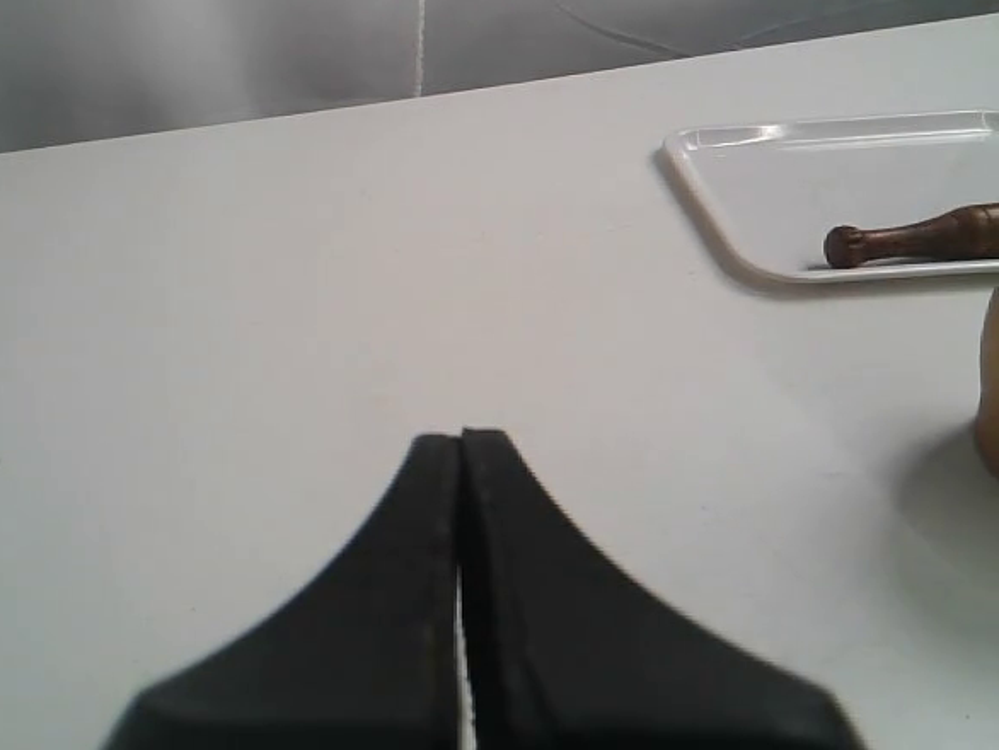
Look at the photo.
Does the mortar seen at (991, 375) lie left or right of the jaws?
My answer: right.

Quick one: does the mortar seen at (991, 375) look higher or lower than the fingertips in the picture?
The mortar seen at (991, 375) is higher in the picture.

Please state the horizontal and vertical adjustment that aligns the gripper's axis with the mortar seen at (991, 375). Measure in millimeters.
Go 197 mm to the right and 63 mm down.

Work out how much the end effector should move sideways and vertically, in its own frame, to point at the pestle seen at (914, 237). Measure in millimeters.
To center the pestle seen at (914, 237) on the tool axis, the gripper moves 224 mm to the right and 43 mm down.

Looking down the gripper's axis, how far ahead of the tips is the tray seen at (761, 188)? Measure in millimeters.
375 mm along the approach axis.

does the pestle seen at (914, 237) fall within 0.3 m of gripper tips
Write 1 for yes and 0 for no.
0

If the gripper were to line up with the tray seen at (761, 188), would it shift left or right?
From what I can see, right.

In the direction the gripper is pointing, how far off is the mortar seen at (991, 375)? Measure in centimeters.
About 18.2 cm along the axis.

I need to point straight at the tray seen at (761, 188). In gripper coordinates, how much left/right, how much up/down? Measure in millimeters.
The sideways and vertical offset from the gripper's axis to the tray seen at (761, 188) is 176 mm to the right and 36 mm down.

